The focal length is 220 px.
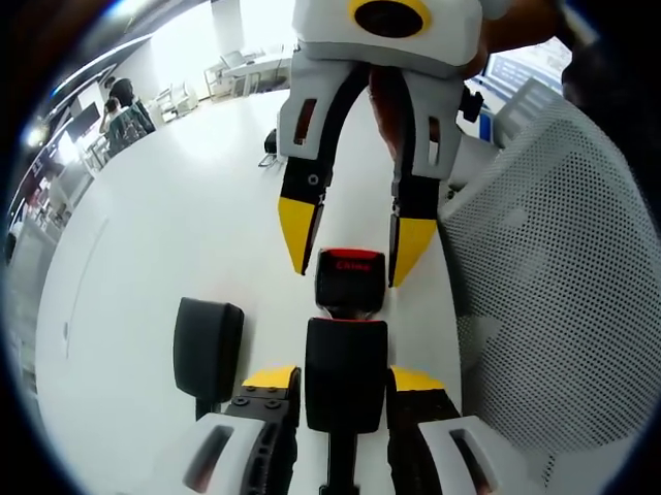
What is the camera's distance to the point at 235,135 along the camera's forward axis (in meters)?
0.303

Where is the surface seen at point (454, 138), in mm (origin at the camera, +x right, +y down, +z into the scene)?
(61, -65, 91)

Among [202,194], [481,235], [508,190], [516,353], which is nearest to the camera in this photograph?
[516,353]

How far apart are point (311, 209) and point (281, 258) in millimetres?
81

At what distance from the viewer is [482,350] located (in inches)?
5.65

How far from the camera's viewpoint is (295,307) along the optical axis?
0.536 ft

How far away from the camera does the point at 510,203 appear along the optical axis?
5.18 inches

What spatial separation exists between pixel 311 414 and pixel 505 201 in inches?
7.97

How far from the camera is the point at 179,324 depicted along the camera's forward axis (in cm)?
12.4

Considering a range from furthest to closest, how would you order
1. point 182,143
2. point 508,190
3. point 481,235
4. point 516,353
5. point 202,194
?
point 182,143 > point 202,194 > point 481,235 > point 508,190 > point 516,353

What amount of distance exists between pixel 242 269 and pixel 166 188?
8.89 inches

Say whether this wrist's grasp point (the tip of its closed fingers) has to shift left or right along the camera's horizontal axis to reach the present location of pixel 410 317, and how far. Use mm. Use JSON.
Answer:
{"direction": "right", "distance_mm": 52}

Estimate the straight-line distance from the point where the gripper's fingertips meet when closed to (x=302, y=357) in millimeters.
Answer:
44

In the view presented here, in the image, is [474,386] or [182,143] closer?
[474,386]

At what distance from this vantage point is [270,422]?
0.177 ft

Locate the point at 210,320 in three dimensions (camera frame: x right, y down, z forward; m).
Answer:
(-0.089, 0.041, 0.128)

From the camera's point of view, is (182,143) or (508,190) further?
(182,143)

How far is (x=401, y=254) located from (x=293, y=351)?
101mm

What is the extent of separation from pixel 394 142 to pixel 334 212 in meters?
0.099

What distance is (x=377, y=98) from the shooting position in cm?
10.9

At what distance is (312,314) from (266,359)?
0.050m

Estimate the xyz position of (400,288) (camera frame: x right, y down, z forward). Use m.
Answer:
(0.049, 0.022, 0.170)

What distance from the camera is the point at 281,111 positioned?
0.314 feet

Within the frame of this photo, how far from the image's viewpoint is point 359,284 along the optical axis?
145 mm

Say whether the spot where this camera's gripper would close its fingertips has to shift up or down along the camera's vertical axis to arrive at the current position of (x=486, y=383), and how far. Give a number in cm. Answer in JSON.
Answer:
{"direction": "down", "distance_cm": 4.2}

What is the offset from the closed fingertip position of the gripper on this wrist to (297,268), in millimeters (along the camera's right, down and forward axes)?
(-30, -54, 23)

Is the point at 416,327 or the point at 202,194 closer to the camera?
the point at 416,327
